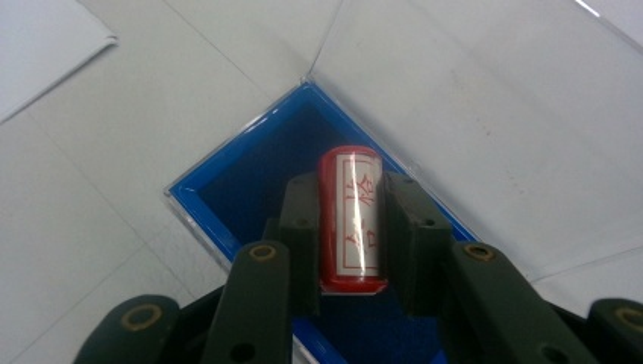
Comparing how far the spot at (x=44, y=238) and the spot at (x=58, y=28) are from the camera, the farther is the spot at (x=58, y=28).
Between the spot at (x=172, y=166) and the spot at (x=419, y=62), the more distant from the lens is the spot at (x=419, y=62).
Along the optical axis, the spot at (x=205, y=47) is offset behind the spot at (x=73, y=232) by 3.2cm.
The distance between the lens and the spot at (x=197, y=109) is 16.9cm.
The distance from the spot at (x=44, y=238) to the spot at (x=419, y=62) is 20.6cm.
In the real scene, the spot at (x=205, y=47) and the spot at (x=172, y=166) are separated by 6.9cm, point to point.
